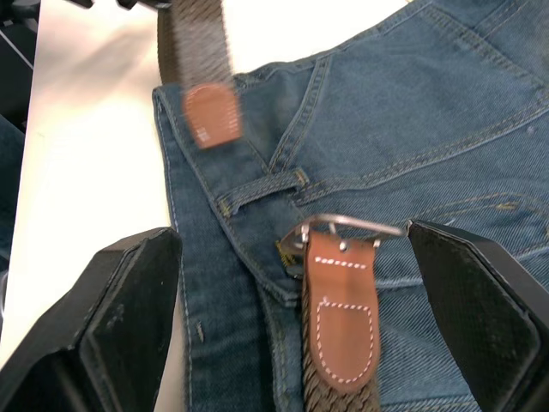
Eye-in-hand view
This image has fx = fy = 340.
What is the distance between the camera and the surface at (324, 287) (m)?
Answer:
About 0.124 metres.
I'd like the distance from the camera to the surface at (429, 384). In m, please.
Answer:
Its depth is about 0.126 metres.
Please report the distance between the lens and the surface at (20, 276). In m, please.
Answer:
Close to 0.194 metres.
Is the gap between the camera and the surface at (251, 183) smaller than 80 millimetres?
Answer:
Nope.
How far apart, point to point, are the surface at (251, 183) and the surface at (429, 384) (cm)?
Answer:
Just about 12.6 centimetres.
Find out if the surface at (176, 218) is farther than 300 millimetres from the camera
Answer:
Nope.
